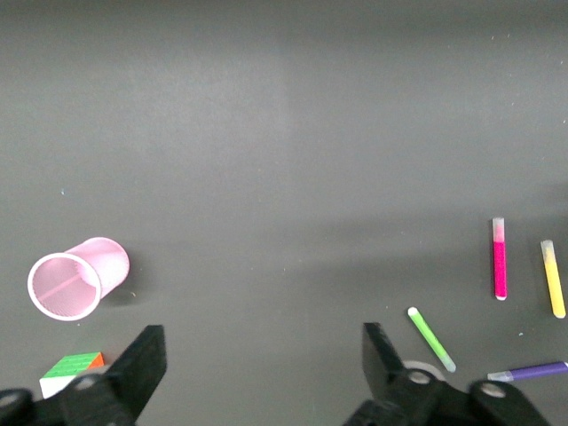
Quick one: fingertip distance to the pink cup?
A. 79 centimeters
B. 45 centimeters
B

